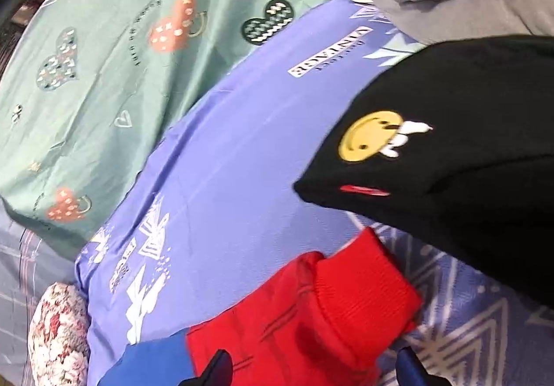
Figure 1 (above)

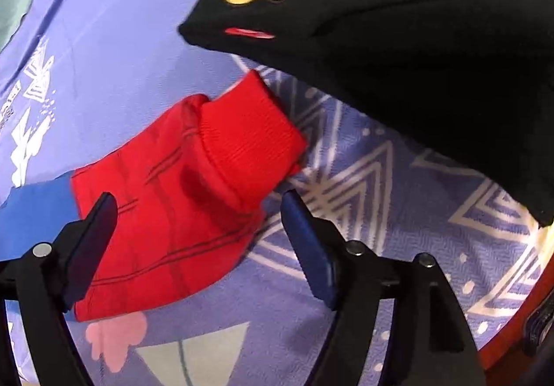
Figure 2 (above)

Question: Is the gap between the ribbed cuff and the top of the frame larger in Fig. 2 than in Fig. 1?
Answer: no

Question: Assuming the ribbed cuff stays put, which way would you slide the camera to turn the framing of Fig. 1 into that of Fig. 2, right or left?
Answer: right

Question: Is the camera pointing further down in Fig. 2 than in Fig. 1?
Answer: yes

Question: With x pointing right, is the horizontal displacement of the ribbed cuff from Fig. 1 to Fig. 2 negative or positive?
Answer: negative

